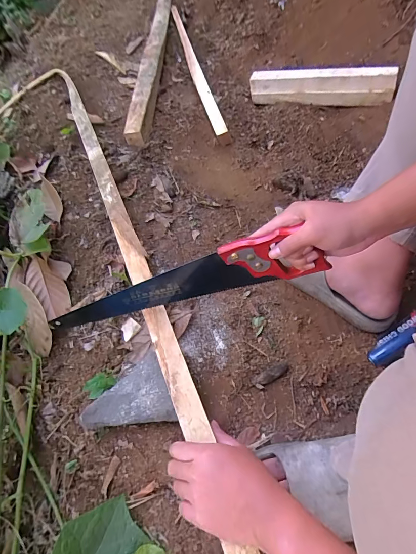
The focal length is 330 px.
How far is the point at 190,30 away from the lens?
129.1cm

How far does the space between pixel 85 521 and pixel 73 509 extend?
0.093 m

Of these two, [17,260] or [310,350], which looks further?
[17,260]

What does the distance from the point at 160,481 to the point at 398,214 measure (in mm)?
487

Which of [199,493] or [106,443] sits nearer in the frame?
[199,493]

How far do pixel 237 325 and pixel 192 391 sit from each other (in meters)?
0.163

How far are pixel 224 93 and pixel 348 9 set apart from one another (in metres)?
0.463

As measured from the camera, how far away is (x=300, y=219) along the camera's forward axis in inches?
17.08

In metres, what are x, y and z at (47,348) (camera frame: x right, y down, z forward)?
(-0.310, 0.138, 0.633)

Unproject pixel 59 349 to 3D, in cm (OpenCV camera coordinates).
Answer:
(-29.5, 14.3, 65.0)

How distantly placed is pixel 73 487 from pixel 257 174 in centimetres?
75.1

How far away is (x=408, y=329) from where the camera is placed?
1.890 feet

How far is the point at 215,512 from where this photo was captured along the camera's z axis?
1.215ft

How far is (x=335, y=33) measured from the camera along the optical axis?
100.0 centimetres

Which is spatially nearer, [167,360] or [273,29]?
[167,360]

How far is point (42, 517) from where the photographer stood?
525mm

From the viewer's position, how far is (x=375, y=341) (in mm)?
582

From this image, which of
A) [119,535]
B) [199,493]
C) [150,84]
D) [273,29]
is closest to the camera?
[199,493]

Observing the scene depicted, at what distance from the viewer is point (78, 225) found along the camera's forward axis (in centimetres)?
78.9

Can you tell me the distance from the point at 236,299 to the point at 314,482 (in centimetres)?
31.0

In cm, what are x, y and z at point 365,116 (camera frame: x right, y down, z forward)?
(41.0, -42.1, 85.4)

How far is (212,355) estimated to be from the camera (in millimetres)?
581

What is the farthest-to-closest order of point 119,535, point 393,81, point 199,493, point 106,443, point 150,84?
point 150,84
point 393,81
point 106,443
point 119,535
point 199,493
